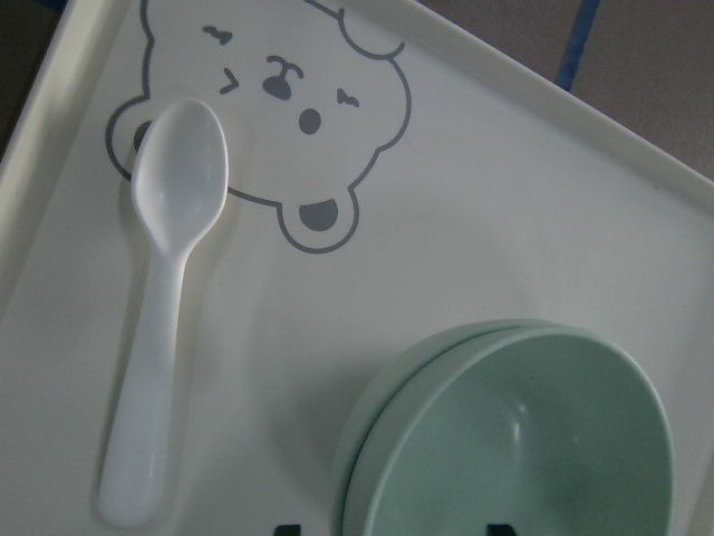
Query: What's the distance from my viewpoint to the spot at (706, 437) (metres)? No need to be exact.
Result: 0.29
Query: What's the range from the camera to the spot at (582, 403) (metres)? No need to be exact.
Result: 0.20
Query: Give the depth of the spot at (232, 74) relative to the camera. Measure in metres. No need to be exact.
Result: 0.20
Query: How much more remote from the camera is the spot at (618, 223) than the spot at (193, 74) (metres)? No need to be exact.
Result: 0.07
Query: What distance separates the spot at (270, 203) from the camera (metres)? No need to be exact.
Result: 0.21
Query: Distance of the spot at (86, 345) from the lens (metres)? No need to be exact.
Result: 0.19
